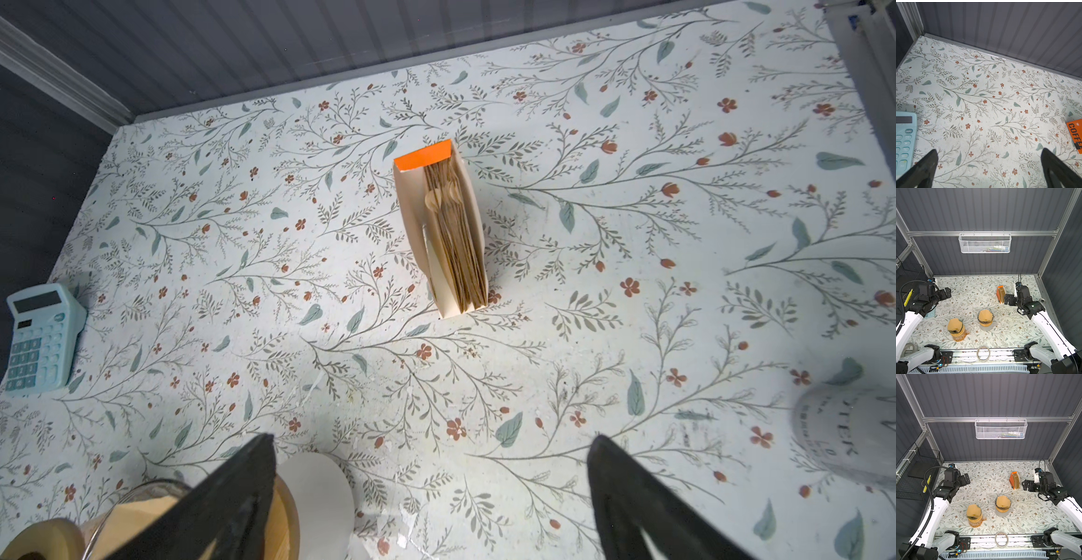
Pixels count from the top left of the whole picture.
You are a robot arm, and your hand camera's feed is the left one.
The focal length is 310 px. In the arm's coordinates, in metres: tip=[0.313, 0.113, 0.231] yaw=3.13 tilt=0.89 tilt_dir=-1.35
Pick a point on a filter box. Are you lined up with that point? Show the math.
Filter box: pixel (412, 228)
Where the gripper would land if lowered vertically: (493, 424)
Gap right in the image ≈ -0.048 m
Gap up in the image ≈ 0.144 m
Image right, in the arm's axes = (cos(yaw), sin(yaw)) = (cos(3.13), sin(3.13)) = (-1.000, 0.012)
Image up, in the arm's axes = (-sin(yaw), cos(yaw)) = (-0.012, -1.000)
Move = gap right × image right + gap up × image up = -0.048 × (-1.000, 0.012) + 0.144 × (-0.012, -1.000) = (0.046, -0.145) m
Goal = tip + move = (0.313, 0.113) + (0.046, -0.145) = (0.359, -0.032) m
Length of the move = √(0.046² + (-0.145)²) = 0.152 m
Lined up (within 0.02 m)? 0.152 ≥ 0.02, so no
